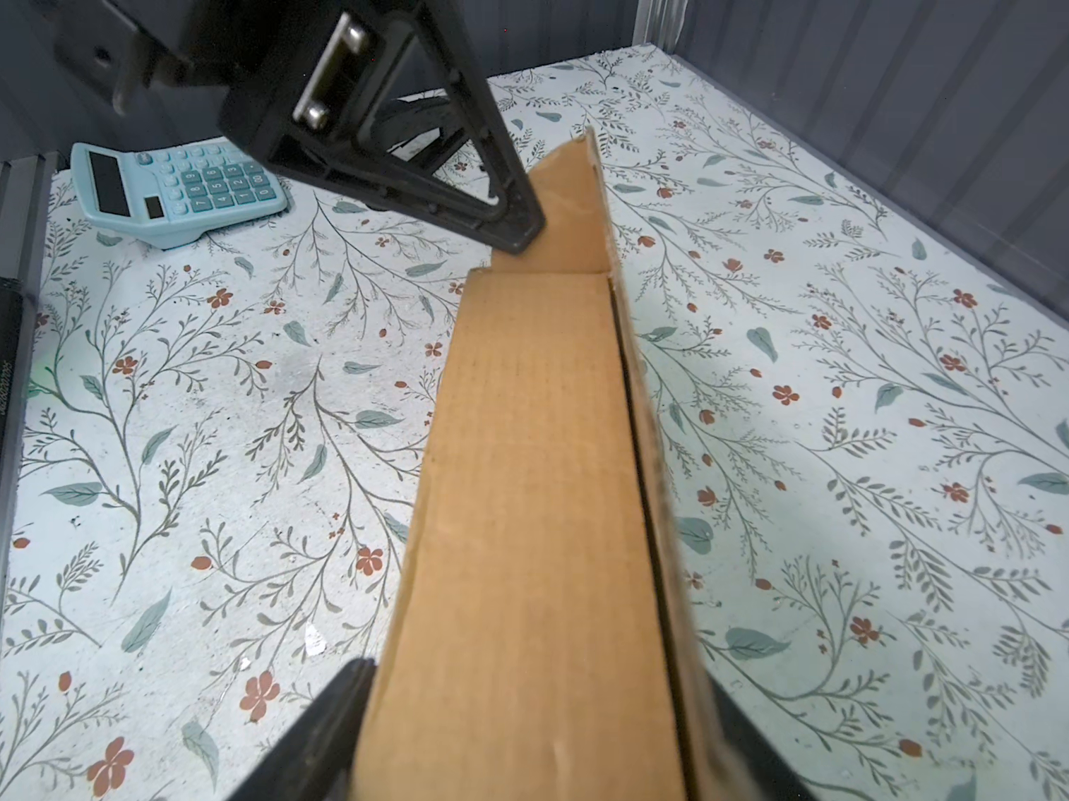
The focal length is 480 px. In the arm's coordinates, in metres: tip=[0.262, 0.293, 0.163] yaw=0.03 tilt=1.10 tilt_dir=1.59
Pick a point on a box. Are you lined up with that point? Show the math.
Box: pixel (543, 727)
Spot straight below the gripper: (519, 684)
Gap right in the picture ≈ 0.004 m
Gap up in the picture ≈ -0.009 m
Picture right, in the arm's axes = (cos(yaw), sin(yaw)) = (cos(0.03), sin(0.03)) = (1.000, 0.030)
Picture up, in the arm's axes = (-sin(yaw), cos(yaw)) = (-0.030, 1.000)
Move = gap right × picture right + gap up × picture up = 0.004 × (1.000, 0.030) + (-0.009) × (-0.030, 1.000) = (0.004, -0.009) m
Goal = tip + move = (0.262, 0.293) + (0.004, -0.009) = (0.266, 0.284) m
Length of the move = √(0.004² + (-0.009)²) = 0.010 m
Lined up (within 0.02 m)? 0.010 < 0.02, so yes
